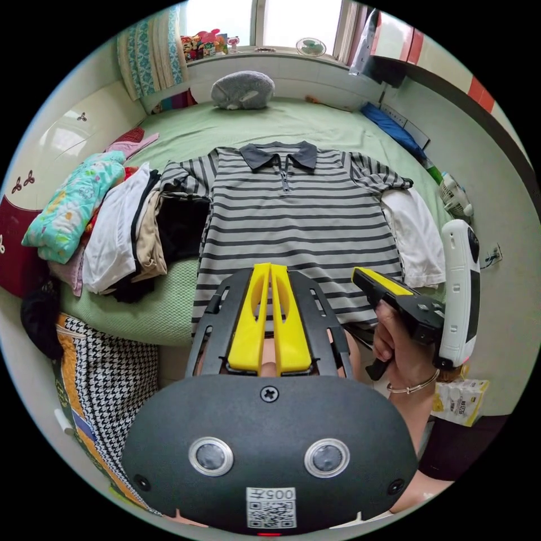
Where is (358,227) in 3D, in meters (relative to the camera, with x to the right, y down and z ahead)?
(0.241, -0.131, 0.393)

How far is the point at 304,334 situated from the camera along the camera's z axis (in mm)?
75

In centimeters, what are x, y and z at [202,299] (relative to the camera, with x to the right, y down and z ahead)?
(-15.6, 5.6, 32.6)

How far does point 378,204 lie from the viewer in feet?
1.295

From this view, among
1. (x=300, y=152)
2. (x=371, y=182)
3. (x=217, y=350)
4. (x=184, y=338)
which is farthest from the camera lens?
(x=300, y=152)

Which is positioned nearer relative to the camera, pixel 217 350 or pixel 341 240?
pixel 217 350

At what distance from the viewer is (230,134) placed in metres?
0.549

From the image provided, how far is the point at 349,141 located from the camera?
583mm

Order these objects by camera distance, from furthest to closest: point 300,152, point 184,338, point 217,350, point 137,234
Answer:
1. point 300,152
2. point 184,338
3. point 137,234
4. point 217,350

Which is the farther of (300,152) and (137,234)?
(300,152)

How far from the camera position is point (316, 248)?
38.2 centimetres

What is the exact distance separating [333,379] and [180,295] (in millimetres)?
388

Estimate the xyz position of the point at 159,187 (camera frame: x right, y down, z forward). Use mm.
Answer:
(-324, -248, 345)

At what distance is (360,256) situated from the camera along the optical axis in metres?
0.370

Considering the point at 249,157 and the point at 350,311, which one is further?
the point at 249,157

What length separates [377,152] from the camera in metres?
0.571

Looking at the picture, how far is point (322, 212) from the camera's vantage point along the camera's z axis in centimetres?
41.0

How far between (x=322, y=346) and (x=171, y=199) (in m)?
0.438

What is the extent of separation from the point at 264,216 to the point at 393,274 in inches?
15.05

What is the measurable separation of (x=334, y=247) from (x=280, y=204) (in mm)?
187

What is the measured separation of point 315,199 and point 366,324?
0.367m

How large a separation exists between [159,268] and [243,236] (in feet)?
0.723

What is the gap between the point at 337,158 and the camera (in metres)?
0.465
